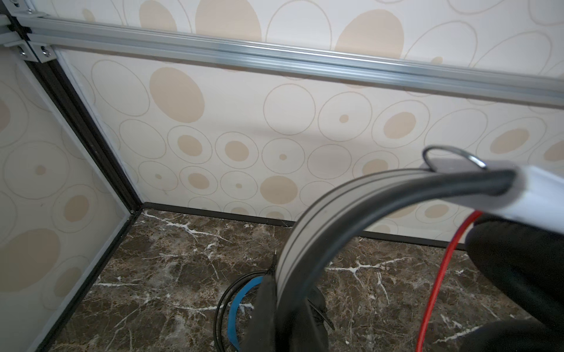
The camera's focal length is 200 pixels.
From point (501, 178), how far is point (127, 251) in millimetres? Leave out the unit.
649
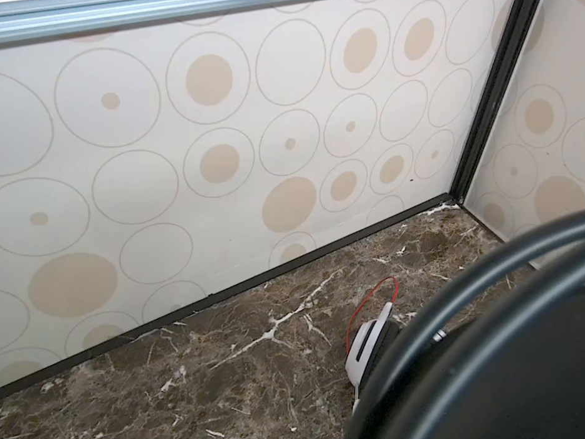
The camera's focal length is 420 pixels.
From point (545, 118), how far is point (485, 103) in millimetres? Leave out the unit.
120
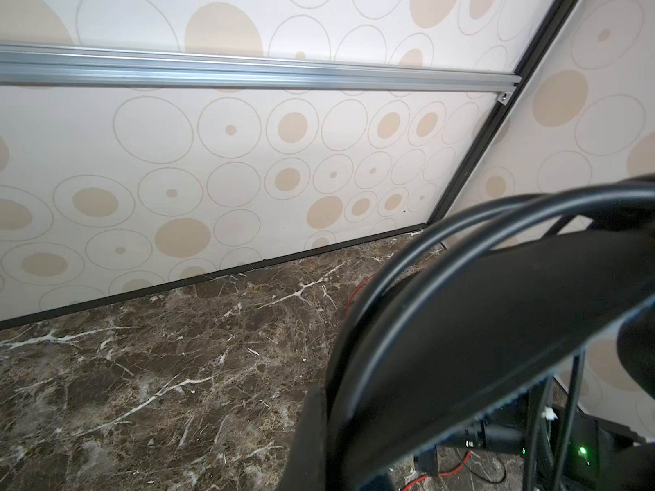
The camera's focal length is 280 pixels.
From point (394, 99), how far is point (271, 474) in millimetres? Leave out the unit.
677
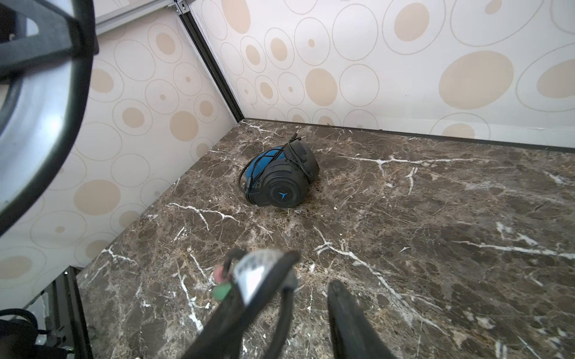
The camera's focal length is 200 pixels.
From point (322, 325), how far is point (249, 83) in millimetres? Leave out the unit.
722
